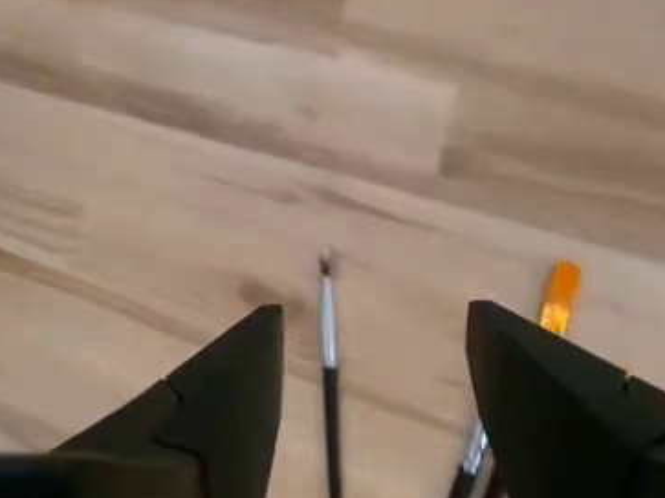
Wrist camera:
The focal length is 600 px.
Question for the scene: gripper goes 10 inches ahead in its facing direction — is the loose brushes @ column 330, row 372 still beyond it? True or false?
false
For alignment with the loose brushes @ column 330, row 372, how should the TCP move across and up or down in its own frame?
0.4 inches to the left and 3.9 inches down
